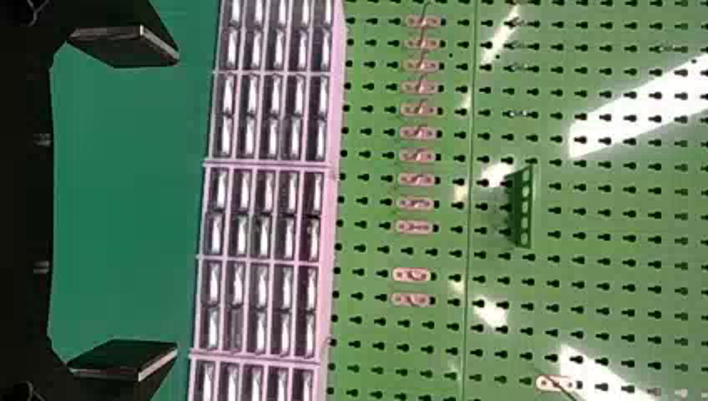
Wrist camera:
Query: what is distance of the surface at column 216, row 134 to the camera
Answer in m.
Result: 0.637
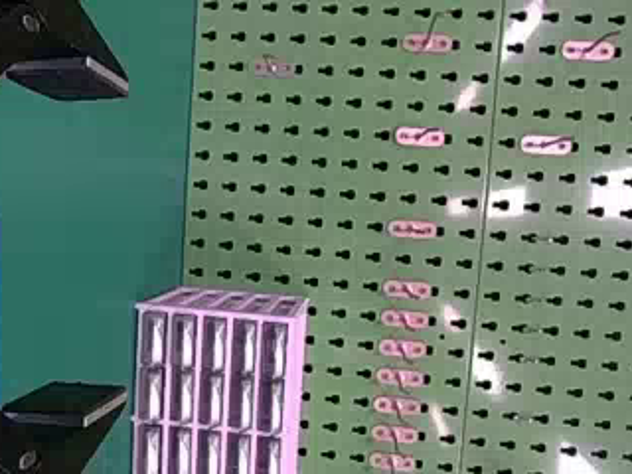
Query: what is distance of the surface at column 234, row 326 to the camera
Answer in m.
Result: 0.584
